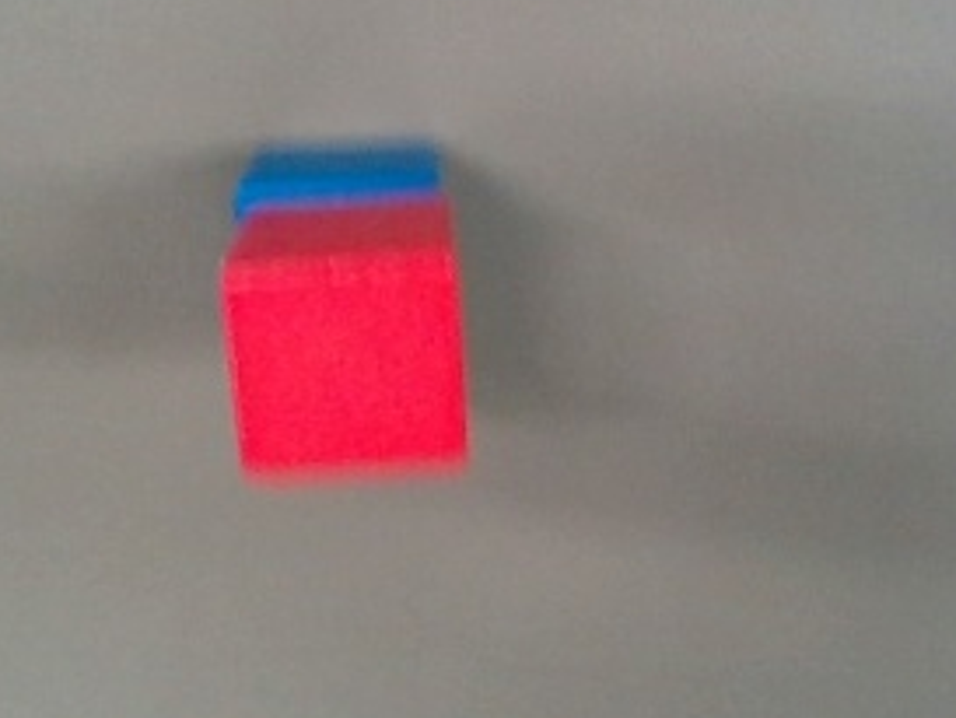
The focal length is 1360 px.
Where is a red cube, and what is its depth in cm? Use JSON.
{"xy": [344, 341], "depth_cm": 28.6}
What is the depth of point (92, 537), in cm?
39.6
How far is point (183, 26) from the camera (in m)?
0.35
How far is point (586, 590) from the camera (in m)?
0.41
